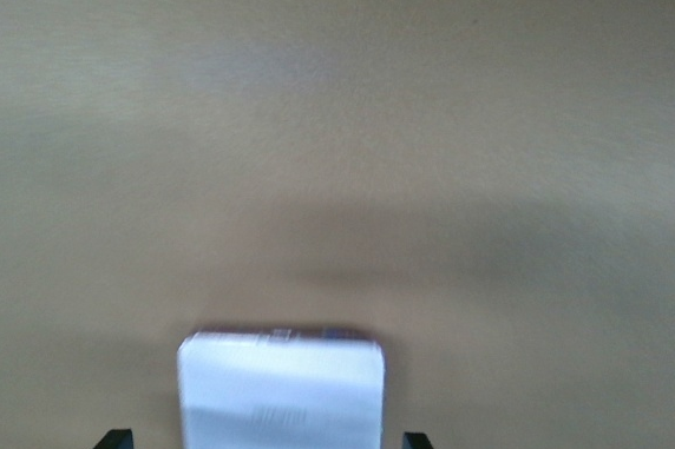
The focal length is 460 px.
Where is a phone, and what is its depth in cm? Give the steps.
Position in the image: (282, 404)
Edges: (183, 436), (380, 439)
Size in the image = √((380 − 183)² + (439 − 436)²) = 197 px
Real size ≈ 7.5 cm
Distance from the camera = focal length × real size / size in the image = 460 × 7.5 / 197 = 17.5 cm
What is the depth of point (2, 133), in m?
0.16
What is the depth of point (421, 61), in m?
0.15
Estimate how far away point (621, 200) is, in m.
0.16
